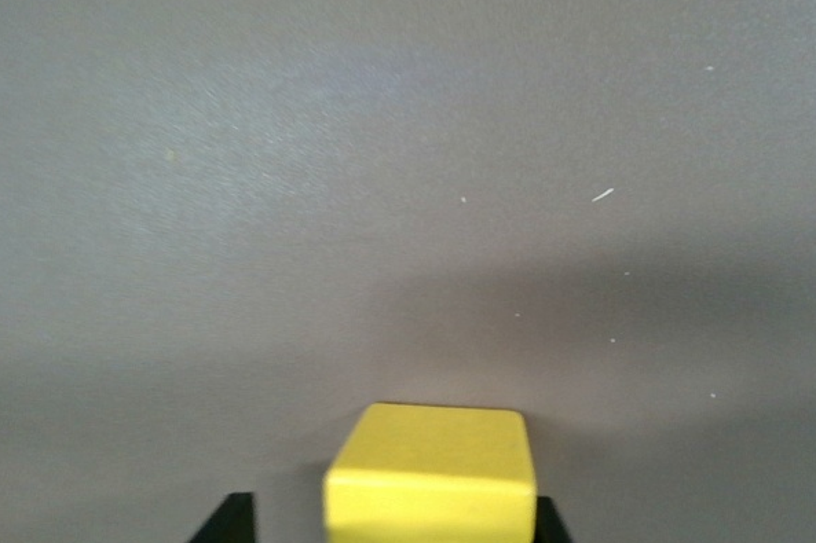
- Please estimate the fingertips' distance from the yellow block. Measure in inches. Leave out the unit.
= 2.1
